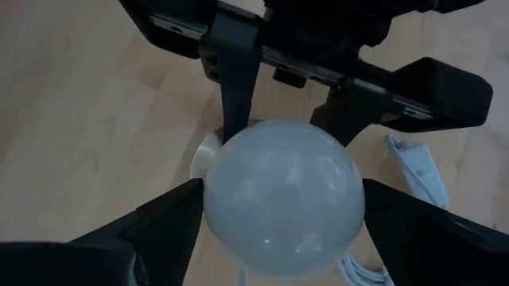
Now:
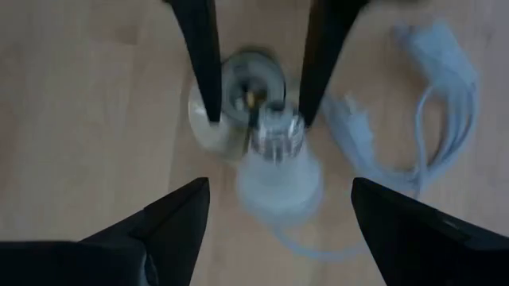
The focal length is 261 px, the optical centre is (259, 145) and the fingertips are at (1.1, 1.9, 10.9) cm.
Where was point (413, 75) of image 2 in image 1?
[397, 180]
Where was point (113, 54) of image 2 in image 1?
[133, 92]
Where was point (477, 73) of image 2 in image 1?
[448, 198]
